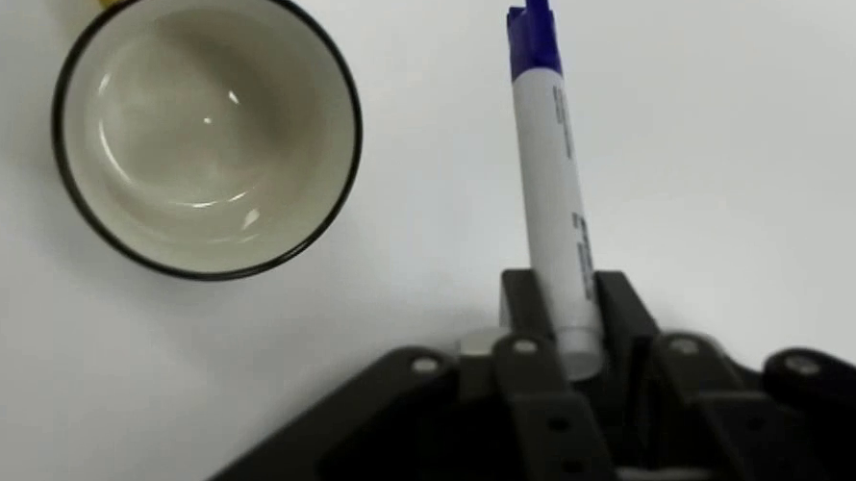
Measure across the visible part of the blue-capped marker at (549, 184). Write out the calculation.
Physical size ≈ 1.4 cm
Opposite edges: (522, 188), (578, 180)
Size in the image = √((578 − 522)² + (188 − 180)²) = 57 px
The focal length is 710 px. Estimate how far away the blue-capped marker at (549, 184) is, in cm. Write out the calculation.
Depth = focal length × physical size ÷ size in the image = 710 × 1.4 ÷ 57 = 17.4 cm
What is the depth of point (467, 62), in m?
0.358
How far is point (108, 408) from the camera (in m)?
0.313
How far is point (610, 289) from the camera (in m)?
0.158
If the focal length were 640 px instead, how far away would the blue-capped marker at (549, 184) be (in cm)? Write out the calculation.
Depth = focal length × physical size ÷ size in the image = 640 × 1.4 ÷ 57 = 15.7 cm
